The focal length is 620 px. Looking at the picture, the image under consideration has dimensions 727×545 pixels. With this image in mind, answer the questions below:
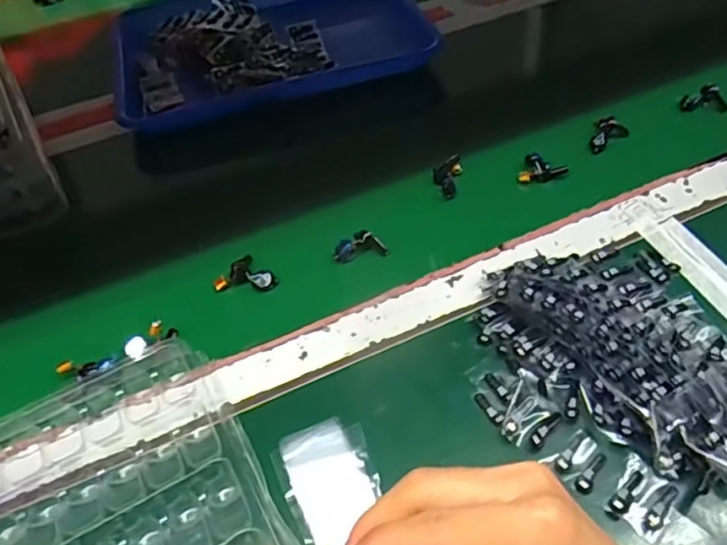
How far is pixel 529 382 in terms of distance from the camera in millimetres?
396

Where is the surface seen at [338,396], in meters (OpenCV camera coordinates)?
(-0.017, 0.084, 0.421)

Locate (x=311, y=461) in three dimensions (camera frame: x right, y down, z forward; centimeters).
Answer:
(-3.2, 11.8, 38.9)

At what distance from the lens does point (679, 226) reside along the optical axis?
1.572ft

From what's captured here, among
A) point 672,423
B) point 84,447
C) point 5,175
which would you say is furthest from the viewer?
point 5,175

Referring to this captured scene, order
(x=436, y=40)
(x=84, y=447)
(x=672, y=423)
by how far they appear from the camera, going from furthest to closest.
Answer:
(x=436, y=40) → (x=84, y=447) → (x=672, y=423)

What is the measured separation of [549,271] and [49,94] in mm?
1273

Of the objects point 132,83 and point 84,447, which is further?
point 132,83

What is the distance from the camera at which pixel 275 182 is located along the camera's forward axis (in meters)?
0.682

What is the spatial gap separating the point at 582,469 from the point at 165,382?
281mm

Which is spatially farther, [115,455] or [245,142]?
[245,142]

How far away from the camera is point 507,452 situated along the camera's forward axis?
1.222ft

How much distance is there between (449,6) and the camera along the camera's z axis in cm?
71.8

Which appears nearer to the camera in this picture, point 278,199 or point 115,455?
point 115,455

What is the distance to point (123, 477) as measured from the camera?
39.6 centimetres

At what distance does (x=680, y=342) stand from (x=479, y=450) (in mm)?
157

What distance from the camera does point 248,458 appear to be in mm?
398

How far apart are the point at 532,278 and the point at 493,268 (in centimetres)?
4.7

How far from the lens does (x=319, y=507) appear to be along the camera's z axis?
0.372 meters

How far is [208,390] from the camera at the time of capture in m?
0.436

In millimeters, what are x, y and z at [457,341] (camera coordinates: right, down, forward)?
(67, 49, 436)

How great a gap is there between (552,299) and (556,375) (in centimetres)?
5.1

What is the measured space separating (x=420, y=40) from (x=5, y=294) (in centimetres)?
46.5
